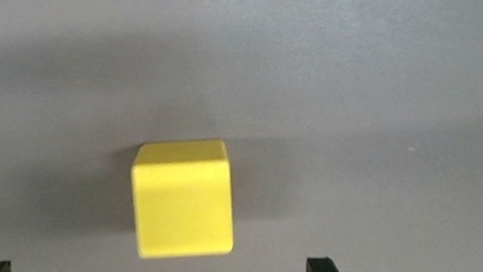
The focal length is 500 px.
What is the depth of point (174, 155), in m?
0.271
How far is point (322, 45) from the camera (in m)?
0.292
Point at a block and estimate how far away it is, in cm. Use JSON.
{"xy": [184, 197], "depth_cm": 25.3}
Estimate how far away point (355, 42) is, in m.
0.291
